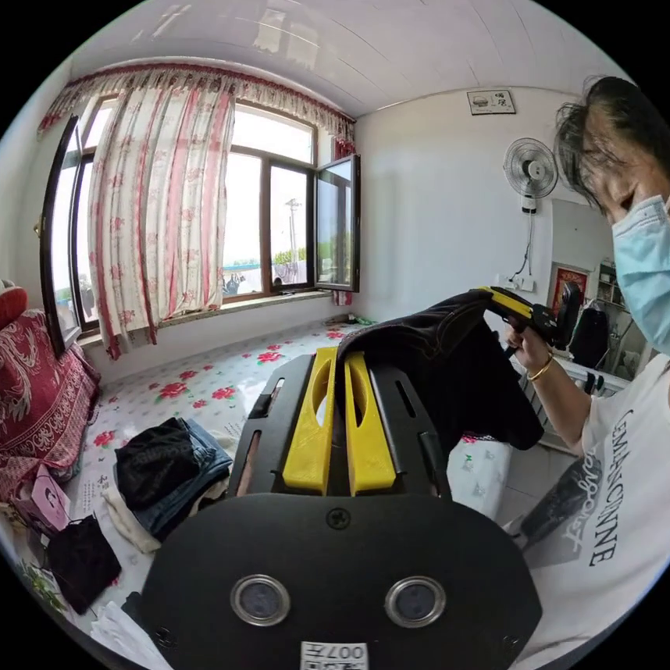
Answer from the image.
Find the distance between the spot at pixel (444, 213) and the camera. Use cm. 197.4
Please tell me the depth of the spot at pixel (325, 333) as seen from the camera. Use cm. 269.0
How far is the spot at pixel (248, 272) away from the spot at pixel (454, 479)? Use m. 2.692
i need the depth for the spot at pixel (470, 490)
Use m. 0.659
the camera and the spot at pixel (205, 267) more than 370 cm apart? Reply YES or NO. NO
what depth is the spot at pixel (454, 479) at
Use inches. 28.5
